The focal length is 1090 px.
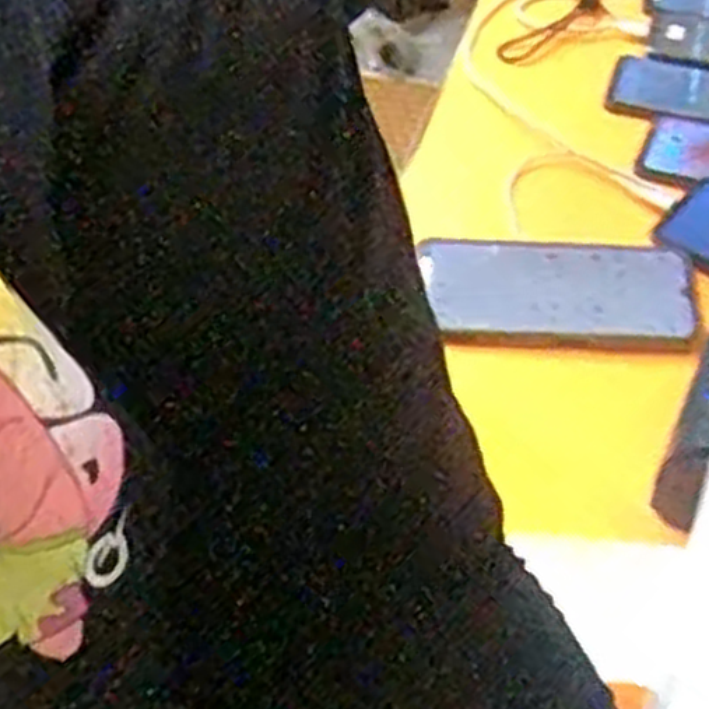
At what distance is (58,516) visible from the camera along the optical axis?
0.208m

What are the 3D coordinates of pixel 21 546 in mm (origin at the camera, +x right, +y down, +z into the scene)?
(-59, 34, 209)

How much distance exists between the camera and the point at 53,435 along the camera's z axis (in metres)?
0.203

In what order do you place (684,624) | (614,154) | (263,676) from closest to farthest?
1. (263,676)
2. (684,624)
3. (614,154)

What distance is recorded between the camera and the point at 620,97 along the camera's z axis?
79.4cm

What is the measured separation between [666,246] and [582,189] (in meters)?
0.085

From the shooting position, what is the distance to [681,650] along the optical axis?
0.442 m

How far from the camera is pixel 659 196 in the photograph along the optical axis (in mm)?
688

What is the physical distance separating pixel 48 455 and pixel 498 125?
59.4cm

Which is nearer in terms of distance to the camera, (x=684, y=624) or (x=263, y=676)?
(x=263, y=676)

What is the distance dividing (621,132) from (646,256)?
0.141m

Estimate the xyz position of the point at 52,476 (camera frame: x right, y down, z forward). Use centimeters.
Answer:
(-5.3, 2.2, 20.5)

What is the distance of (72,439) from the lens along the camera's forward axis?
8.15 inches

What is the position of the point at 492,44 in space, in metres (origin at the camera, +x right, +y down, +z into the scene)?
(0.106, -0.239, 0.828)

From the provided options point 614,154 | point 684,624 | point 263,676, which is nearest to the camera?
point 263,676

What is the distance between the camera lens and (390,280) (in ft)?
0.902

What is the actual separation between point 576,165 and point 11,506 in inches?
22.62

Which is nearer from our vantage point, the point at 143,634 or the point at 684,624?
the point at 143,634

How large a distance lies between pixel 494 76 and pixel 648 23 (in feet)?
0.485

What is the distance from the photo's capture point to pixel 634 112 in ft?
2.510

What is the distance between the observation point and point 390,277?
0.275m

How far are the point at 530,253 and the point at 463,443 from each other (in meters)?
0.353
